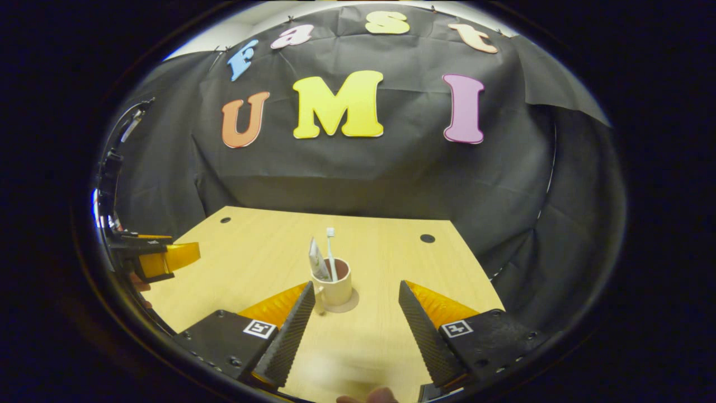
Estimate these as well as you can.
Between the round brown coaster at (349,305) and the wooden desktop at (268,252), the one that comes first in depth is the round brown coaster.
The toothpaste tube at (317,263) is at a depth of 0.288 meters.
The distance between the lens and the beige cup at (335,286) is 0.295 meters.
Depth comparison of pixel (468,240) and pixel (395,259): the farther is pixel (468,240).
From where the picture was taken, pixel (425,233) is about 0.619 meters away.
